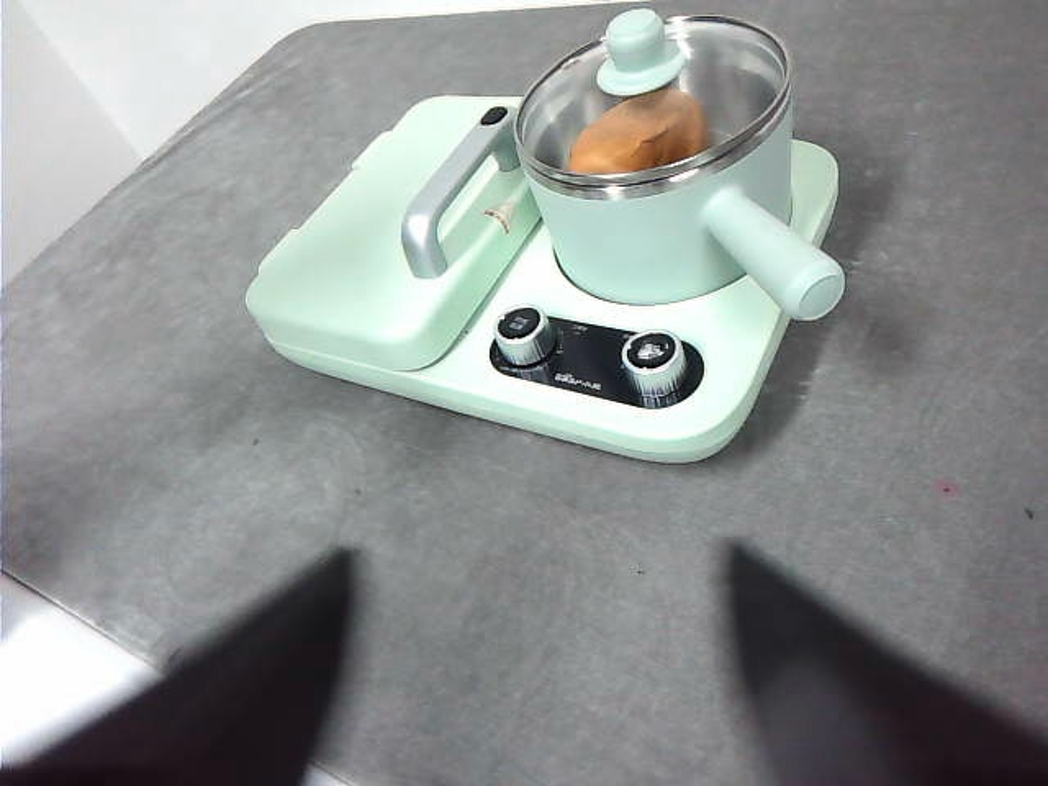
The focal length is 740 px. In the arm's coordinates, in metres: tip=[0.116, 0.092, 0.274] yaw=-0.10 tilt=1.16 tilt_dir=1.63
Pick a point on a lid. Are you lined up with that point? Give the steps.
Lid: pixel (655, 102)
Going straight down, the gripper lands: below the image
Error right in the image ≈ 0.036 m
Error up in the image ≈ 0.345 m
Image right, in the arm's axes = (cos(yaw), sin(yaw)) = (cos(-0.10), sin(-0.10)) = (0.995, -0.100)
Image up, in the arm's axes = (-sin(yaw), cos(yaw)) = (0.100, 0.995)
Move = error right × image right + error up × image up = 0.036 × (0.995, -0.100) + 0.345 × (0.100, 0.995) = (0.070, 0.340) m
Goal = tip + move = (0.116, 0.092) + (0.070, 0.340) = (0.186, 0.432) m
Length of the move = √(0.070² + 0.340²) = 0.347 m
Lined up (within 0.02 m)? 0.347 ≥ 0.02, so no
